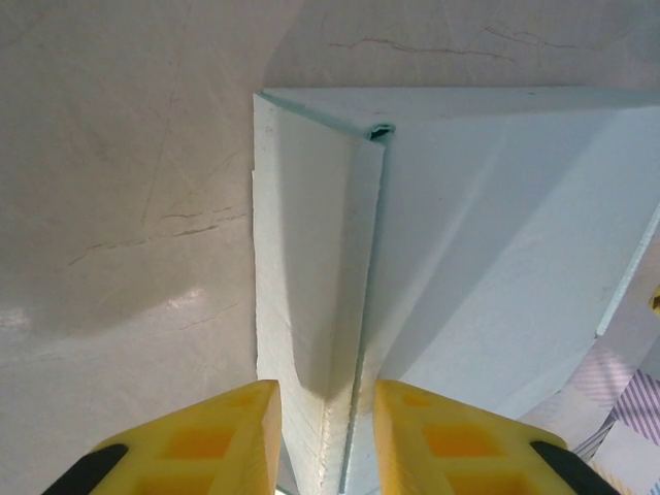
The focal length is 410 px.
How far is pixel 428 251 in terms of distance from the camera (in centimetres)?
8.2

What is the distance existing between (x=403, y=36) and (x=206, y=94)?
0.181ft

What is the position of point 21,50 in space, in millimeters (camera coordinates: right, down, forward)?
(-50, -33, 66)

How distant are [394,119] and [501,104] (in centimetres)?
3.8

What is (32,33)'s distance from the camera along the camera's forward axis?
6.5cm

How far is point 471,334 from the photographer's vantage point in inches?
4.39

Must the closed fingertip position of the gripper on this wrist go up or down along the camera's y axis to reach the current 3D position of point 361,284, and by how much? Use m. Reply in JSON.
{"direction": "up", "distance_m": 0.029}

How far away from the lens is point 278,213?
3.55 inches

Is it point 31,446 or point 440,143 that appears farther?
point 31,446

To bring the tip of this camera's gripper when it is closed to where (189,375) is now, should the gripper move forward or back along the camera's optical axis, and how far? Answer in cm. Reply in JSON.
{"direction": "forward", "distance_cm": 2.2}

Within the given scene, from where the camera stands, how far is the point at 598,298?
0.167 meters

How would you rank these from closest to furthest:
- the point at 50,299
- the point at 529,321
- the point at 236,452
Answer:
the point at 236,452 → the point at 50,299 → the point at 529,321

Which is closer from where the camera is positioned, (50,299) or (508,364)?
(50,299)

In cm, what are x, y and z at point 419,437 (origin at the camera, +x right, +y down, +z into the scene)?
(1.5, 3.1, 6.5)

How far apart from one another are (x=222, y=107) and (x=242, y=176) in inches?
0.66

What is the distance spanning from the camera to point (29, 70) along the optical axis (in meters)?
0.067

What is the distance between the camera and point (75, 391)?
9.7 cm

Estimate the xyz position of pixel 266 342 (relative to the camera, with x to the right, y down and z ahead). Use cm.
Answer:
(-1.6, 2.7, 11.6)

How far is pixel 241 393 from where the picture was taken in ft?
0.269

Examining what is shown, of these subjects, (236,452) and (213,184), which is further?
(213,184)

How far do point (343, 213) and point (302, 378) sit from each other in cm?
4.8

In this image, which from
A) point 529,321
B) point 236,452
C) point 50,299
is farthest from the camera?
point 529,321

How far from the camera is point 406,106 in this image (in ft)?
0.260

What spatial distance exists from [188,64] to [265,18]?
19mm

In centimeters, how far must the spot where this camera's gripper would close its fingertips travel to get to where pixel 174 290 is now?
4.6

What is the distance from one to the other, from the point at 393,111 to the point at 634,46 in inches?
6.56

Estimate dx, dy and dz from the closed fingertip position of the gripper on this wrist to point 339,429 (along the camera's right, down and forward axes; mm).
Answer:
(3, 7, 2)
